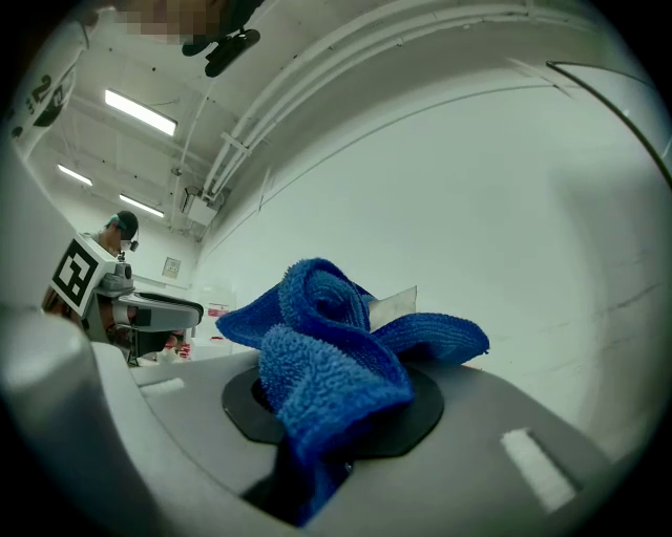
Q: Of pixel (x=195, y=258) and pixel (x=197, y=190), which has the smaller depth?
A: pixel (x=197, y=190)
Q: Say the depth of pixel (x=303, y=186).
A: 107.6 cm
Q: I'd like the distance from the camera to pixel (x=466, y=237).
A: 38.8 cm
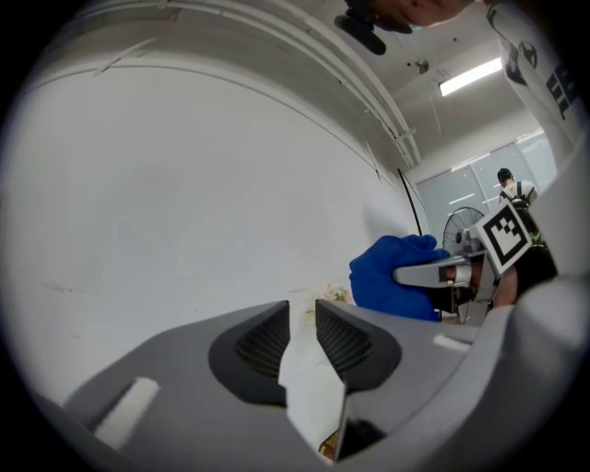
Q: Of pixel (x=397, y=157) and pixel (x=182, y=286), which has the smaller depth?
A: pixel (x=182, y=286)
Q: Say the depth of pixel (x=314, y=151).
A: 76.4 cm
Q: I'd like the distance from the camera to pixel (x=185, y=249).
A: 29.7 cm
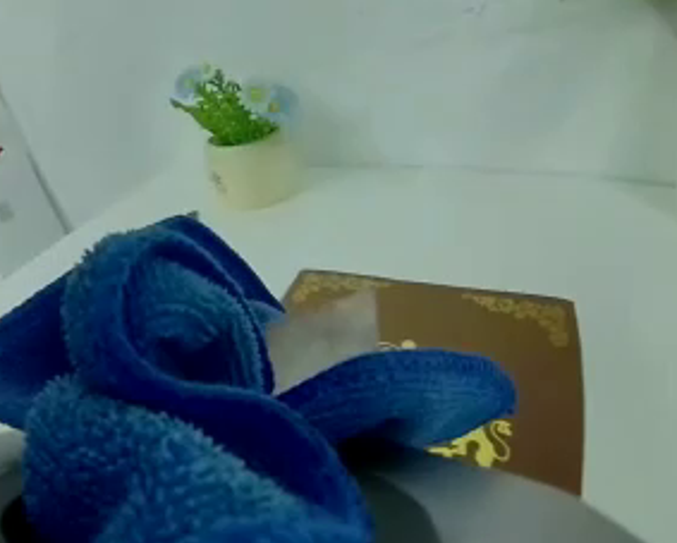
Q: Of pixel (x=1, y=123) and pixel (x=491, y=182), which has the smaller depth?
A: pixel (x=491, y=182)
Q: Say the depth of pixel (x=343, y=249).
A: 33.8 cm
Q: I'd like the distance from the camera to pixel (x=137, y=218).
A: 43.7 cm
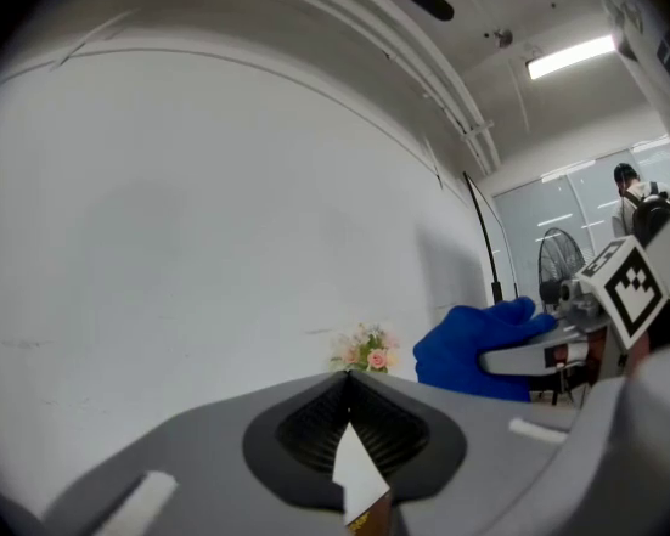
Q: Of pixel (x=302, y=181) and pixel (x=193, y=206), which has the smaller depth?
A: pixel (x=193, y=206)
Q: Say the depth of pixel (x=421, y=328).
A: 71.6 cm
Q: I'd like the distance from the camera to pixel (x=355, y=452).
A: 31.6 cm
